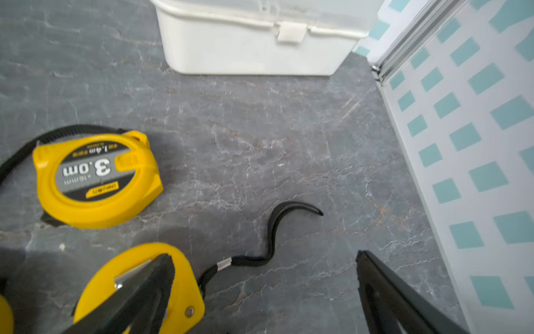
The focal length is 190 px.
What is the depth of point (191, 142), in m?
0.182
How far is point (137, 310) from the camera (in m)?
0.068
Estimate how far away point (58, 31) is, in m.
0.192
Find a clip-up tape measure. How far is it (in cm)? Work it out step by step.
Location: (99, 182)
Edge pixels: (90, 136), (106, 227)
Size in pixels = sqrt((106 - 90)^2 + (227 - 136)^2) = 92 px
Real size: about 6.0 cm
Depth = focal length * real size / size in pixels = 190 * 6.0 / 92 = 12.4 cm
